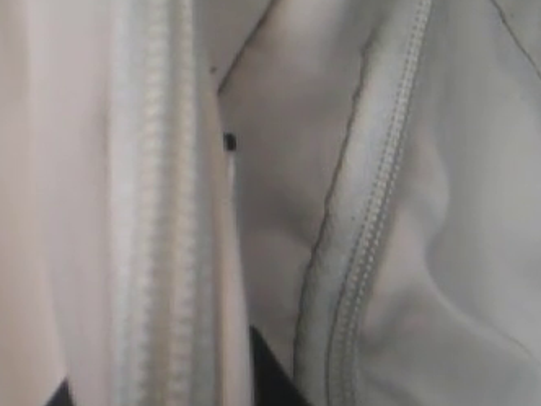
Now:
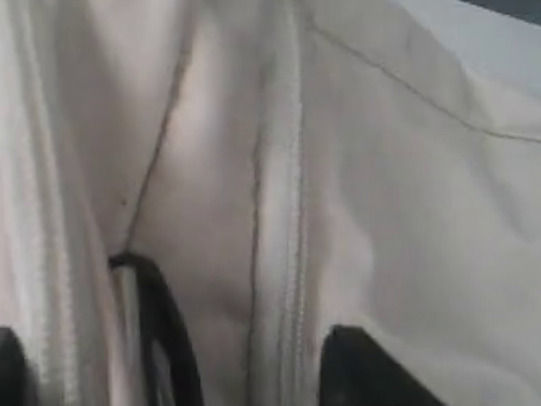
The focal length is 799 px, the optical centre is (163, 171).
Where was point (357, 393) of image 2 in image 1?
on the gripper
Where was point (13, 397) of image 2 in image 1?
on the gripper
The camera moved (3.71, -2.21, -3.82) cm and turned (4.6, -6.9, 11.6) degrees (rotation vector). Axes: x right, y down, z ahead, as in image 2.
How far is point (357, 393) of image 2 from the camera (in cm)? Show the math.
In image 1: it moves with the camera, so can't triangulate
Estimated depth: about 9.8 cm
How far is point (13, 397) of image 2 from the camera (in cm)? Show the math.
In image 1: it moves with the camera, so can't triangulate
Estimated depth: about 10.6 cm
